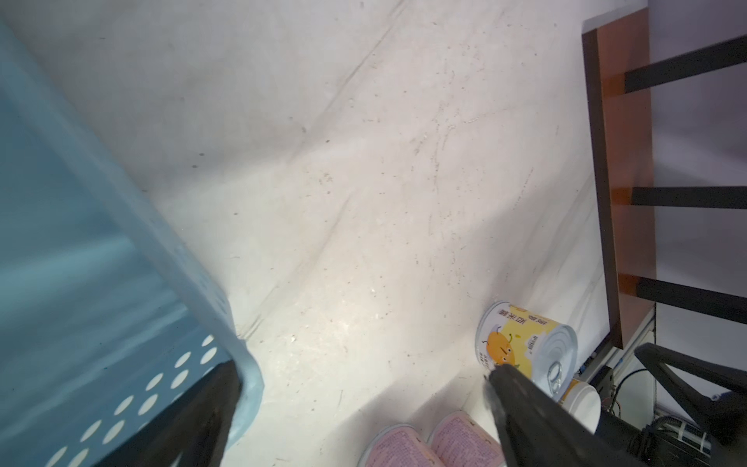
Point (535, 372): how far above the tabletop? Measured up from the tabletop, point (535, 372) is at 5.9 cm.
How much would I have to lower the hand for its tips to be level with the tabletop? To bring its tips level with the tabletop, the hand must descend 10.4 cm.
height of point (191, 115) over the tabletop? Point (191, 115) is 0.0 cm above the tabletop.
